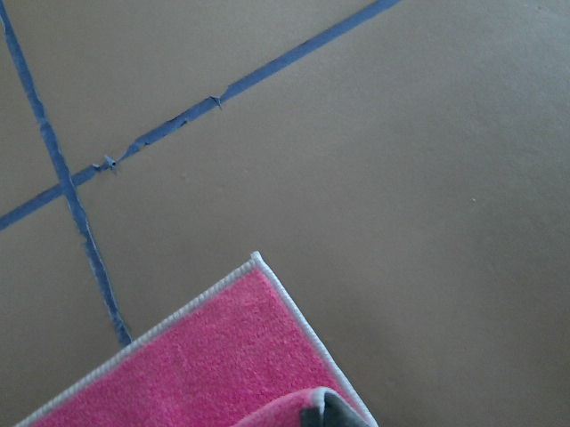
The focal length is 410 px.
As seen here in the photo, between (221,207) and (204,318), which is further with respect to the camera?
(221,207)

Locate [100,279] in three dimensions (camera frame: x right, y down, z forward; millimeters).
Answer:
(-128, 47, 284)

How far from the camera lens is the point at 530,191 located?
25.6 cm

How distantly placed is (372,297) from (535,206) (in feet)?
0.377

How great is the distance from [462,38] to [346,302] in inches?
7.92

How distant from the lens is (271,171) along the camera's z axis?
0.938 ft

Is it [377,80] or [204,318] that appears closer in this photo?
[204,318]

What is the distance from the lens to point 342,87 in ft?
0.964

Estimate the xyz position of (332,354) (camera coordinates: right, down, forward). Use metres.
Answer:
(0.028, 0.086, 0.249)

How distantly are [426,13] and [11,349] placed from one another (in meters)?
0.376

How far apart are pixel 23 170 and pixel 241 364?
0.741ft

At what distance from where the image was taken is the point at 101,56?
1.096 feet

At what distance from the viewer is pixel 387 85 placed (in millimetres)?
289

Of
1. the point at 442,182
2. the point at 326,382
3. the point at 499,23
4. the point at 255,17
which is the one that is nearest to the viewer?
the point at 326,382

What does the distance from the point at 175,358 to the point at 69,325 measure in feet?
0.263

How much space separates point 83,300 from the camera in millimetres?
282

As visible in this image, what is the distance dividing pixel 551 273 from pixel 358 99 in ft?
0.538

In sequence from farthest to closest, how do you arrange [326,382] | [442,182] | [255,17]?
[255,17]
[442,182]
[326,382]

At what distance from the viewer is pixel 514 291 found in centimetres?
24.3

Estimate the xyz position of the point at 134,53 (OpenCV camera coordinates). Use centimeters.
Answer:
(-12.1, -12.7, 33.0)

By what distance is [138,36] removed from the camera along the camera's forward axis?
0.333m

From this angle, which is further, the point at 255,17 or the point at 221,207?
the point at 255,17

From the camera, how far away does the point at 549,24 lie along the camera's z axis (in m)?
0.282
